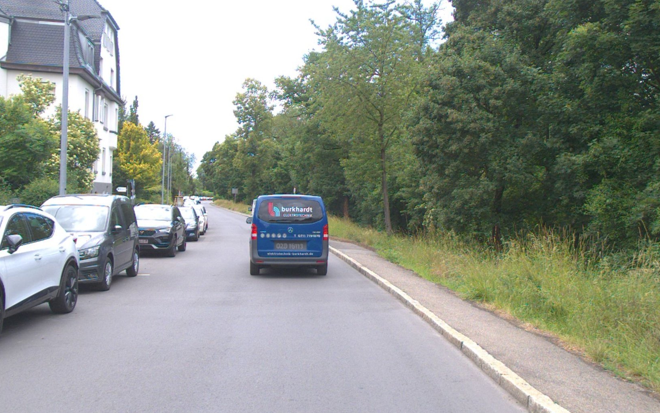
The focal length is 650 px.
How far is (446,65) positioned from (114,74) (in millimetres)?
39332

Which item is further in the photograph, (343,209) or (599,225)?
(343,209)

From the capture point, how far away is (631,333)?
6468mm

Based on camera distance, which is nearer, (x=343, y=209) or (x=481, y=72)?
(x=481, y=72)

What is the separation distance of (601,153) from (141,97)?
6267cm

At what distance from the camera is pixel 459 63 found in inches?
822

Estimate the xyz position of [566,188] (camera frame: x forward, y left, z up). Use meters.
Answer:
(19.64, -7.16, 0.52)

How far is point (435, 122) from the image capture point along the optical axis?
70.5ft

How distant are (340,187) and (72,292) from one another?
5739 cm

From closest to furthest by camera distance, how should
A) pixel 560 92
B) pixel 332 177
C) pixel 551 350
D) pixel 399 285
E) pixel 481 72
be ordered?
1. pixel 551 350
2. pixel 399 285
3. pixel 560 92
4. pixel 481 72
5. pixel 332 177

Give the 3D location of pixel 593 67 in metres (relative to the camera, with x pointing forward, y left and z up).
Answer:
(18.06, -7.31, 3.69)

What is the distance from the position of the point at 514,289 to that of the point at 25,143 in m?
24.6

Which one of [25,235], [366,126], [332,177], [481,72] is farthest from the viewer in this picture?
[332,177]

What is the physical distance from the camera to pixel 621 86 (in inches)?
696

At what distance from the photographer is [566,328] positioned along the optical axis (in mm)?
7888

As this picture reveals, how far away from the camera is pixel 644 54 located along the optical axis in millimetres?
16839

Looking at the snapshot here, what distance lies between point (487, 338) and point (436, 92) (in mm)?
15566

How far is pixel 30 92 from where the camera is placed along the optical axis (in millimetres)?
35526

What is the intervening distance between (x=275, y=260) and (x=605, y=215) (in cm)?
899

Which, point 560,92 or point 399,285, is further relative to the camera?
point 560,92

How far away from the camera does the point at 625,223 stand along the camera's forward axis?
17.1 metres

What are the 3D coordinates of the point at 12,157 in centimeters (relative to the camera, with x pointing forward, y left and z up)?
(2914, 1421, 207)

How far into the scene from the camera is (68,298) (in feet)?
29.3
